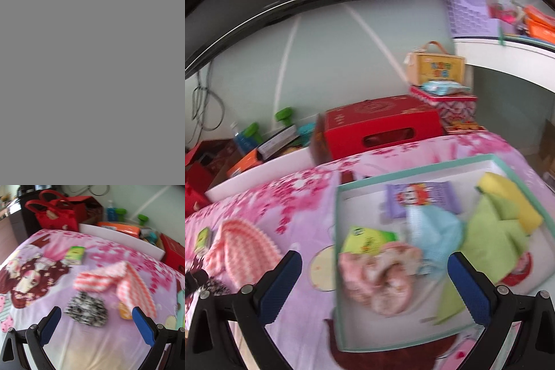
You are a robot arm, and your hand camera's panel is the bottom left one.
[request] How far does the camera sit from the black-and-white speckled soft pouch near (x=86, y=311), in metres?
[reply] 0.144 m
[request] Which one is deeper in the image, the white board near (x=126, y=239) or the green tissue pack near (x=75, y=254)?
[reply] the white board
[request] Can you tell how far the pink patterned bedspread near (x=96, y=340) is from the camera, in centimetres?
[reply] 14.5 cm
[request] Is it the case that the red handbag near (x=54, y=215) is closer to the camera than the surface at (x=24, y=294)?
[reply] no
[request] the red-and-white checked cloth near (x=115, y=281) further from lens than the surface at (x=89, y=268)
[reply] no
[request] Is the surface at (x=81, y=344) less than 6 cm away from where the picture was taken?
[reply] no
